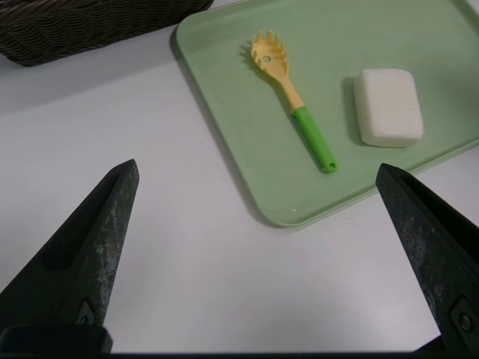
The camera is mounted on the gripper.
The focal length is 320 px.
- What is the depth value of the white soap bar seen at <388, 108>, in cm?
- I'd estimate 32.9 cm.
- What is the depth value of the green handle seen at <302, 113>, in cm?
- I'd estimate 33.5 cm.
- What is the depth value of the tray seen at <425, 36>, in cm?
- I'd estimate 40.3 cm.
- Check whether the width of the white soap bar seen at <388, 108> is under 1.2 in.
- No
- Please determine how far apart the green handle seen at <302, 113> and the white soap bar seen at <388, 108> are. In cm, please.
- It comes to 8.8 cm.
